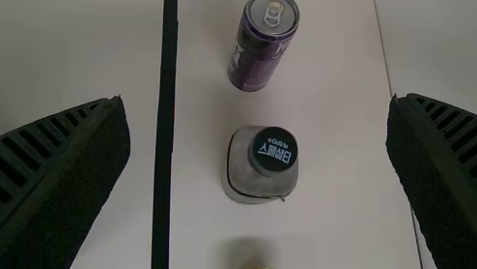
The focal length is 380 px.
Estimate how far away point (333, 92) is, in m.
0.531
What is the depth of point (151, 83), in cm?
47.3
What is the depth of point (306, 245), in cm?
44.6
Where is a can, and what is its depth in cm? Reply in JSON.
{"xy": [270, 16], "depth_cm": 37.4}
